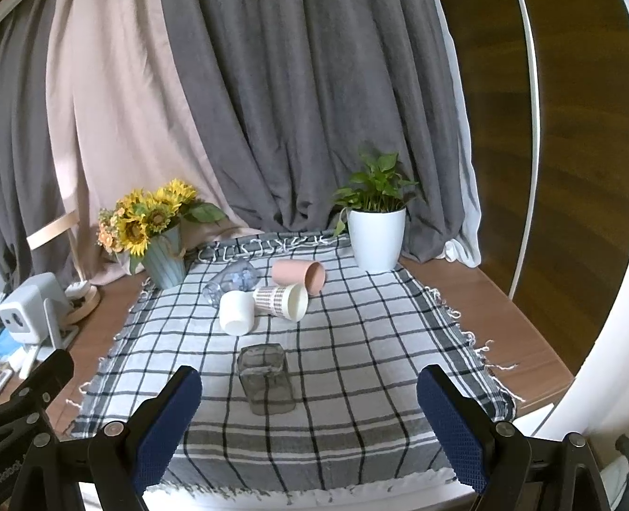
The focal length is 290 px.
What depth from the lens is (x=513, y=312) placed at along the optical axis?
49.3 cm

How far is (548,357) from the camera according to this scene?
1.218 ft

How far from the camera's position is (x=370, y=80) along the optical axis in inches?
22.89

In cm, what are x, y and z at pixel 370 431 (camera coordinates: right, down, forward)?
(7.4, 22.3, 31.7)

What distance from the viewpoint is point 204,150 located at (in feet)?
2.498

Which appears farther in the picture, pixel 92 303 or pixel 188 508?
pixel 92 303

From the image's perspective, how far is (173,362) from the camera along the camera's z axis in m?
0.458

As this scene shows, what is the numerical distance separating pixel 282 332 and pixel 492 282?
0.498 metres

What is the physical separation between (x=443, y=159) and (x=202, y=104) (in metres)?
0.605

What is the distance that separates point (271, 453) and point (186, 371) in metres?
0.290

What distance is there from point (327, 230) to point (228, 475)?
2.164ft

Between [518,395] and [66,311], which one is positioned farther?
[66,311]

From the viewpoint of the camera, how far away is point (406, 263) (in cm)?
71.6

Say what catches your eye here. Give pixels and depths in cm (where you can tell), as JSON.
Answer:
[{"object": "white plant pot", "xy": [374, 243], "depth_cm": 64.0}, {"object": "clear cup", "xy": [232, 280]}, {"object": "smoky square glass cup", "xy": [265, 379]}, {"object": "white cup", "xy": [236, 311], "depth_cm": 49.7}, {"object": "pink cup", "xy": [299, 276], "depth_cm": 59.0}, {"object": "sunflower vase", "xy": [163, 247], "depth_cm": 65.0}]

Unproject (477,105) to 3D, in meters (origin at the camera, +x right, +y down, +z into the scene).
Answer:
(0.379, -0.365, 0.541)

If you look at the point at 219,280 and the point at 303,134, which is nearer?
the point at 219,280

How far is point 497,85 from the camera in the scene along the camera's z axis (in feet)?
1.476

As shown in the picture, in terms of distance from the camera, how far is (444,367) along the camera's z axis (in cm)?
39.8
